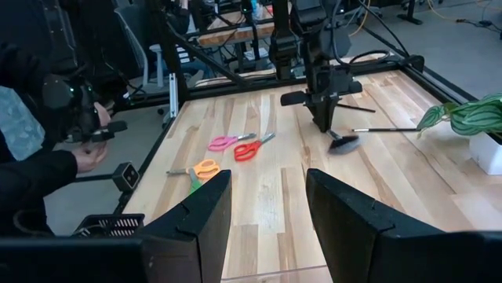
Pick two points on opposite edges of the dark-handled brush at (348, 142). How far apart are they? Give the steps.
Actual size ≈ 5.7 cm
Edges: (332, 142), (359, 142)
Size in the image = 359 - 332 = 27 px
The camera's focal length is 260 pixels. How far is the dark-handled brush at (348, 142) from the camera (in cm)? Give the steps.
Distance = focal length × actual size / size in the image = 260 × 5.7 / 27 = 54.9 cm
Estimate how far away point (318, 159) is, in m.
0.53
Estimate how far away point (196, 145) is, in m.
0.66
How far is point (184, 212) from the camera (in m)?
0.07
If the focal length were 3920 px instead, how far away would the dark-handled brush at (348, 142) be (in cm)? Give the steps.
Distance = focal length × actual size / size in the image = 3920 × 5.7 / 27 = 827.6 cm
